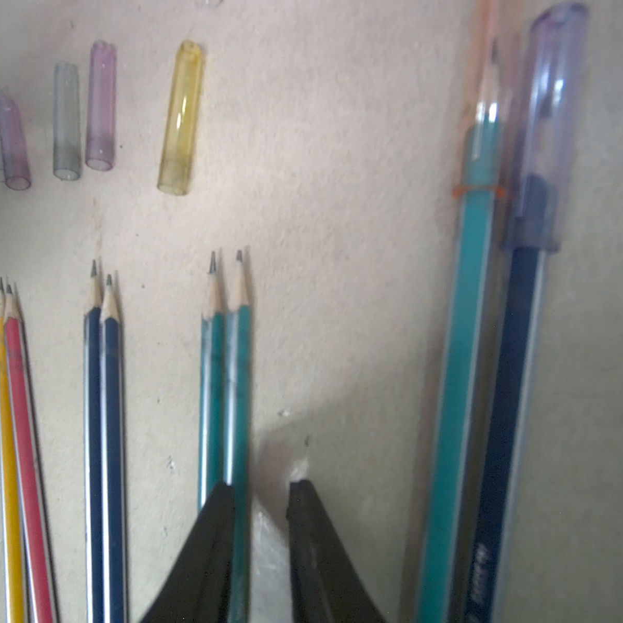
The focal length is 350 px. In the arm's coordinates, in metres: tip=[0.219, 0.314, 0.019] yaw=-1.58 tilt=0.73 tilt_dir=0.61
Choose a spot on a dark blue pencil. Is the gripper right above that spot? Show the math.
Dark blue pencil: pixel (509, 377)
Going straight down, the gripper lands at: (277, 498)
Offset right in the picture ≈ 0.057 m
Offset up in the picture ≈ 0.036 m
Picture right, in the arm's axes = (cos(yaw), sin(yaw)) = (cos(-1.58), sin(-1.58)) = (-0.009, -1.000)
Picture up, in the arm's axes = (-sin(yaw), cos(yaw)) = (1.000, -0.009)
Move = offset right × picture right + offset up × picture up = 0.057 × (-0.009, -1.000) + 0.036 × (1.000, -0.009) = (0.035, -0.057) m
New position = tip + move = (0.219, 0.314) + (0.035, -0.057) = (0.254, 0.257) m
Length of the move = √(0.035² + (-0.057)²) = 0.067 m
Lined up (within 0.02 m)? 0.067 ≥ 0.02, so no
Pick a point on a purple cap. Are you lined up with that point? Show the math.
Purple cap: pixel (546, 135)
Going straight down, the gripper lands at: (277, 498)
Offset right in the picture ≈ 0.066 m
Offset up in the picture ≈ 0.084 m
Picture right, in the arm's axes = (cos(yaw), sin(yaw)) = (cos(-1.58), sin(-1.58)) = (-0.009, -1.000)
Picture up, in the arm's axes = (-sin(yaw), cos(yaw)) = (1.000, -0.009)
Move = offset right × picture right + offset up × picture up = 0.066 × (-0.009, -1.000) + 0.084 × (1.000, -0.009) = (0.083, -0.067) m
New position = tip + move = (0.219, 0.314) + (0.083, -0.067) = (0.302, 0.247) m
Length of the move = √(0.083² + (-0.067)²) = 0.107 m
Lined up (within 0.02 m)? 0.107 ≥ 0.02, so no
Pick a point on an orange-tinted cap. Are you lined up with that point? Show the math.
Orange-tinted cap: pixel (490, 81)
Going straight down, the gripper lands at: (277, 498)
Offset right in the picture ≈ 0.057 m
Offset up in the picture ≈ 0.101 m
Picture right, in the arm's axes = (cos(yaw), sin(yaw)) = (cos(-1.58), sin(-1.58)) = (-0.009, -1.000)
Picture up, in the arm's axes = (-sin(yaw), cos(yaw)) = (1.000, -0.009)
Move = offset right × picture right + offset up × picture up = 0.057 × (-0.009, -1.000) + 0.101 × (1.000, -0.009) = (0.100, -0.058) m
New position = tip + move = (0.219, 0.314) + (0.100, -0.058) = (0.319, 0.256) m
Length of the move = √(0.100² + (-0.058)²) = 0.116 m
Lined up (within 0.02 m)? 0.116 ≥ 0.02, so no
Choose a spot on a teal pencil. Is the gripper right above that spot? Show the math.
Teal pencil: pixel (466, 350)
Going straight down, the gripper lands at: (277, 498)
Offset right in the picture ≈ 0.049 m
Offset up in the picture ≈ 0.040 m
Picture right, in the arm's axes = (cos(yaw), sin(yaw)) = (cos(-1.58), sin(-1.58)) = (-0.009, -1.000)
Picture up, in the arm's axes = (-sin(yaw), cos(yaw)) = (1.000, -0.009)
Move = offset right × picture right + offset up × picture up = 0.049 × (-0.009, -1.000) + 0.040 × (1.000, -0.009) = (0.040, -0.049) m
New position = tip + move = (0.219, 0.314) + (0.040, -0.049) = (0.259, 0.265) m
Length of the move = √(0.040² + (-0.049)²) = 0.063 m
Lined up (within 0.02 m)? 0.063 ≥ 0.02, so no
